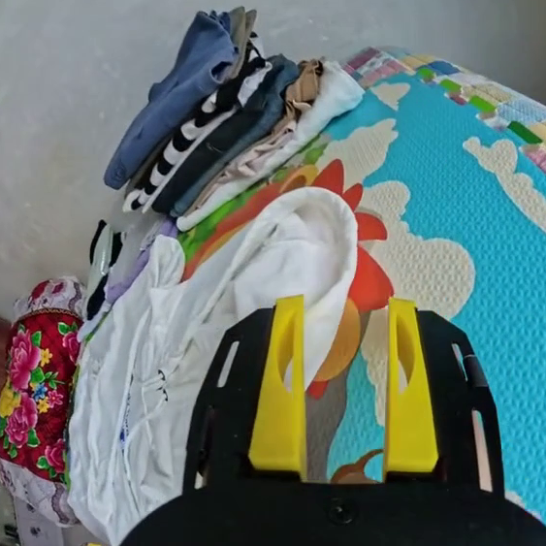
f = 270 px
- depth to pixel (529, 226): 5.7 in.
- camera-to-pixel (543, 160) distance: 6.0 in.
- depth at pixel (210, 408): 2.9 in.
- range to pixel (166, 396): 14.1 in.
